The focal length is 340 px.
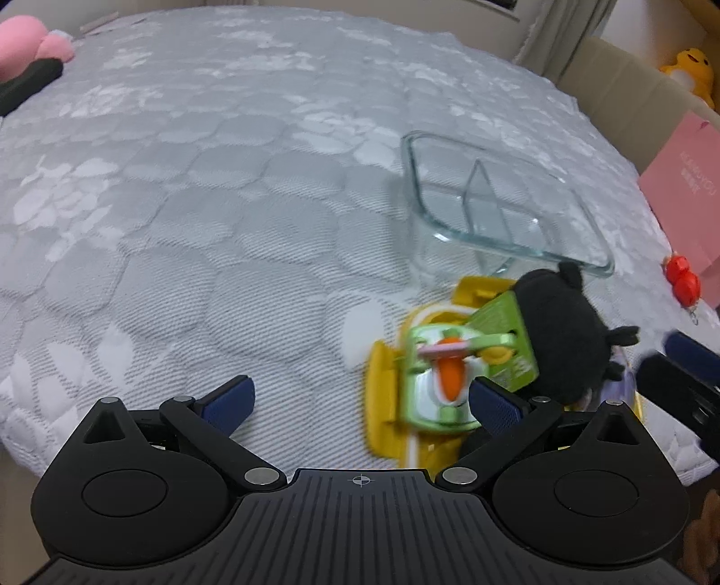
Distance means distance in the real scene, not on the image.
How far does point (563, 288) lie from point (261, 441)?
0.608 ft

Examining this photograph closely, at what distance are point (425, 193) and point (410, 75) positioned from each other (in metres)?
0.387

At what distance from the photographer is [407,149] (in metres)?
0.253

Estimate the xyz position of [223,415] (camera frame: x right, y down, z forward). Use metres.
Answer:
(-0.048, 0.042, 0.108)

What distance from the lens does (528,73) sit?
977mm

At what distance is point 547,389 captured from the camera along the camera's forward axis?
146 millimetres

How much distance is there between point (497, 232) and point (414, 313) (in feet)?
0.469

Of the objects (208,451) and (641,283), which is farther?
(641,283)

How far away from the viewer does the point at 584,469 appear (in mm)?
51

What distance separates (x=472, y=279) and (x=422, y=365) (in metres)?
0.089

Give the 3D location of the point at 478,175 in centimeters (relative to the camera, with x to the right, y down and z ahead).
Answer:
(11.2, -11.4, 28.9)

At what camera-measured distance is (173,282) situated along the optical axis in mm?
196

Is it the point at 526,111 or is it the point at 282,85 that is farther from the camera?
the point at 526,111

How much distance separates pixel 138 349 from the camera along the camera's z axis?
6.52 inches

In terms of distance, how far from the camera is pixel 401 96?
17.51 inches

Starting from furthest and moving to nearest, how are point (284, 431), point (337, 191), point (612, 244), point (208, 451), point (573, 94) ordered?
point (573, 94) > point (612, 244) > point (337, 191) > point (284, 431) > point (208, 451)

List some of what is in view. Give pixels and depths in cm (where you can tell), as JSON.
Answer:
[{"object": "yellow plush", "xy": [693, 68]}, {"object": "black plush", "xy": [558, 329], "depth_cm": 15.5}, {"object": "yellow tray", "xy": [382, 396], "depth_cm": 17.4}, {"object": "pink box", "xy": [684, 189]}, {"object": "clear glass divided container", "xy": [504, 203]}, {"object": "green carrot toy pack", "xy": [450, 374], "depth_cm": 16.2}]

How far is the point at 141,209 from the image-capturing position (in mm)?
225
